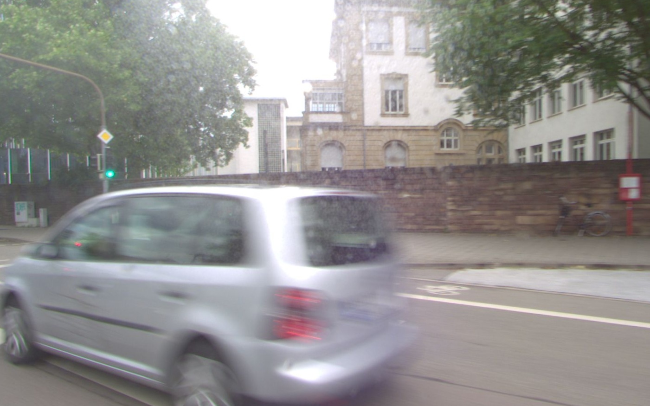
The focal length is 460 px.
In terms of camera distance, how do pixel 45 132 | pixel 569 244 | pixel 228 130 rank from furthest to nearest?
pixel 228 130, pixel 45 132, pixel 569 244

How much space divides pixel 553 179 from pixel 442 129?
1941 cm

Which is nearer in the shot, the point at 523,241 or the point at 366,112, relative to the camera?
the point at 523,241

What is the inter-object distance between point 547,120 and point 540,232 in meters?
15.8

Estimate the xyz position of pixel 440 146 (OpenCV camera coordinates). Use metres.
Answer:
(8.46, -3.95, 32.90)

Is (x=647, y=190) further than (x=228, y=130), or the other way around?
(x=228, y=130)

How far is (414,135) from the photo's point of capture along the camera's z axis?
108ft

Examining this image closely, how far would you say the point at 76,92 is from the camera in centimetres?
2011

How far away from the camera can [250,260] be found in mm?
4083

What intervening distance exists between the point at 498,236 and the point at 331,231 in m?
12.8

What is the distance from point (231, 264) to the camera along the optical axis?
12.9 feet

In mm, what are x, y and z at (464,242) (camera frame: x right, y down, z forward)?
(4116, 1127, 13134)

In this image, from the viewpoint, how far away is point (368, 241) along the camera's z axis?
3.93 meters

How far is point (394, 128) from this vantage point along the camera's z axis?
32.7 m

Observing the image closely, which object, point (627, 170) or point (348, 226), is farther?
point (627, 170)

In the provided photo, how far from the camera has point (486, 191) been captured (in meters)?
14.9

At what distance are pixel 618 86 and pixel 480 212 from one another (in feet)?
18.4

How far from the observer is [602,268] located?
929cm

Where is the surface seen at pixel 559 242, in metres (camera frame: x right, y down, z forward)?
(6.61, 1.08, 12.41)

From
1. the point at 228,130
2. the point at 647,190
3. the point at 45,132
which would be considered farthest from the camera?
the point at 228,130

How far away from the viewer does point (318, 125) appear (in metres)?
32.8

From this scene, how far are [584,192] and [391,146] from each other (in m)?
20.2

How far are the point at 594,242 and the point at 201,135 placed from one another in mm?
22408
